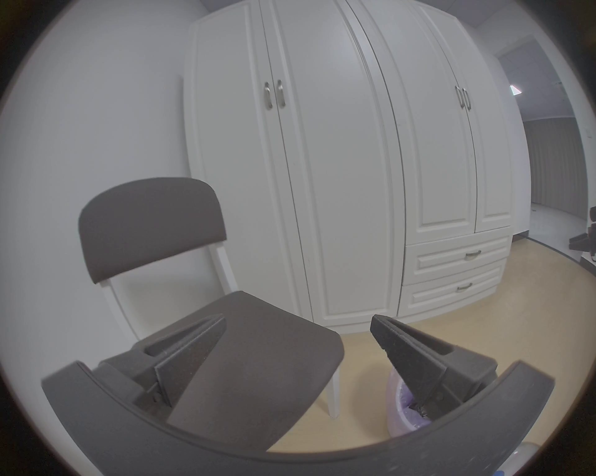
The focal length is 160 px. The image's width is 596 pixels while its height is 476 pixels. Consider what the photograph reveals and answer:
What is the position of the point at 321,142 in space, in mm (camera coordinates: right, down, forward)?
(78, -320, 482)

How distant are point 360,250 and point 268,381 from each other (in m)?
0.505

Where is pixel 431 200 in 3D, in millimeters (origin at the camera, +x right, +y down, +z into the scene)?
(502, -143, 492)

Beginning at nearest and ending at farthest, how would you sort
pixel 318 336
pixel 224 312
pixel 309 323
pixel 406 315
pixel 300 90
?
pixel 318 336 < pixel 309 323 < pixel 224 312 < pixel 300 90 < pixel 406 315

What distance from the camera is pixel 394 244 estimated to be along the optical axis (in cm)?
55.6

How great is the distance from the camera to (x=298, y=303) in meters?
0.671

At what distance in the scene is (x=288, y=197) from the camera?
0.546 m

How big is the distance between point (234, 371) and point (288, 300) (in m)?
0.474

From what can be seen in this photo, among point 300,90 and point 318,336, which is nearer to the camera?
point 318,336

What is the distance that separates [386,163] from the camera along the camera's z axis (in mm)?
477

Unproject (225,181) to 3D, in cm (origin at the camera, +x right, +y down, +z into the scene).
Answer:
(-27.1, -21.3, 54.9)

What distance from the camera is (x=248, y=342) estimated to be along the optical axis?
26.6 centimetres

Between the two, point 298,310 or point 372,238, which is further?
point 298,310

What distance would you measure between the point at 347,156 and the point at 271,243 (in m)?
0.409

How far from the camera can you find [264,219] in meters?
0.577

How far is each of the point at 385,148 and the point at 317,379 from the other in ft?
2.100

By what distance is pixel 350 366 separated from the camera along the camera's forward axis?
21.39 inches

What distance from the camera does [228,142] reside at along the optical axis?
0.505m

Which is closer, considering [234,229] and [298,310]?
[234,229]

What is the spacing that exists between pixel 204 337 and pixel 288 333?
0.251 m

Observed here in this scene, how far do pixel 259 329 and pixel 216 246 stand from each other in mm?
276

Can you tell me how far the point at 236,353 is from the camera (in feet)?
0.789

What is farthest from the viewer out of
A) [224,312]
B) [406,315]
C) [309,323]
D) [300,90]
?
[406,315]
